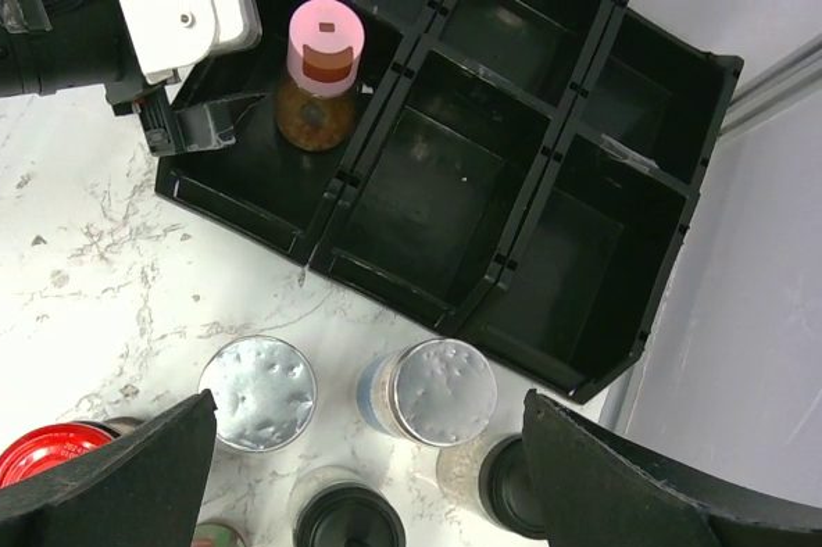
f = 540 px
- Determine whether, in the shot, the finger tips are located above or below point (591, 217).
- below
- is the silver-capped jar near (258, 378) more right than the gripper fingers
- no
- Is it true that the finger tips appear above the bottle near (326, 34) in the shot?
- no
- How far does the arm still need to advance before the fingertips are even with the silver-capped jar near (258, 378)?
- 74 mm
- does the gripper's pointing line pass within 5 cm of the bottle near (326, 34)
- yes
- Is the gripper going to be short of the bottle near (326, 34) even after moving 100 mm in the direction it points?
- yes
